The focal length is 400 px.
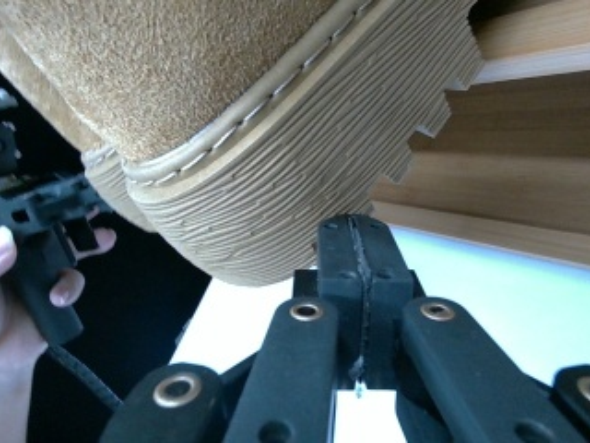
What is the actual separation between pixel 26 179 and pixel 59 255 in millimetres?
51

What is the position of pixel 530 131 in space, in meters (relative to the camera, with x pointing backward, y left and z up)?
(-0.314, -0.190, 0.072)

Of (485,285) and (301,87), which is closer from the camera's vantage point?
(301,87)

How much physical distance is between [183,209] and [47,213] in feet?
0.449

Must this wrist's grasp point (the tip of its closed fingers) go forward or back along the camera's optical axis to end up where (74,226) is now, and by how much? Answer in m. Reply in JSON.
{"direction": "forward", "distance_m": 0.156}

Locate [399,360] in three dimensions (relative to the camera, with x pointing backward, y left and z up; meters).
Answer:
(-0.083, -0.022, -0.029)

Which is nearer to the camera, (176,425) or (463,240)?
(176,425)

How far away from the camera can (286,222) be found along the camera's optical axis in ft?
0.471

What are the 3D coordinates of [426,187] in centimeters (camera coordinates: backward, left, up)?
(-36.6, -12.2, 3.2)

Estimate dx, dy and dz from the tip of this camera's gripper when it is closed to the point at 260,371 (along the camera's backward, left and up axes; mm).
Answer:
(52, 19, -16)

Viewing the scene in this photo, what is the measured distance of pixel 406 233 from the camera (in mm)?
367

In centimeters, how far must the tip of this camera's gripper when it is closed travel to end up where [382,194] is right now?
30.2

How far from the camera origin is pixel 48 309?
10.78 inches

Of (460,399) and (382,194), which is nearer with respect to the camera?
(460,399)

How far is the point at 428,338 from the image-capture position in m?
0.066

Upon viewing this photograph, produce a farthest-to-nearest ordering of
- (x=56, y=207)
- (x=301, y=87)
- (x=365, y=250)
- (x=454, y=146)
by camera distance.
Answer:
(x=454, y=146), (x=56, y=207), (x=301, y=87), (x=365, y=250)

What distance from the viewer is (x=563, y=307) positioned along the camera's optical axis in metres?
0.249

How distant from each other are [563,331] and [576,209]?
83 mm

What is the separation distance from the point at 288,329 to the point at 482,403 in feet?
0.104

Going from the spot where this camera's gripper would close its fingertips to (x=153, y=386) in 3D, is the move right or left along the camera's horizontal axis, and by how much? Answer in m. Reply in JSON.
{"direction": "left", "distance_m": 0.034}

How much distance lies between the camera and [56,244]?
0.261 meters

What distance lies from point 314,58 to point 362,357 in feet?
0.289

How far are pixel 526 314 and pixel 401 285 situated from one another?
9.11 inches

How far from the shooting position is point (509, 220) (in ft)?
0.962

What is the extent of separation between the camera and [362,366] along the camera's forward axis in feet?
0.287

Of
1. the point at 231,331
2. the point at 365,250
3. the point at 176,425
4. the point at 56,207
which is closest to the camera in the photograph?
the point at 176,425

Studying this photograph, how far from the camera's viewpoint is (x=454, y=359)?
61mm
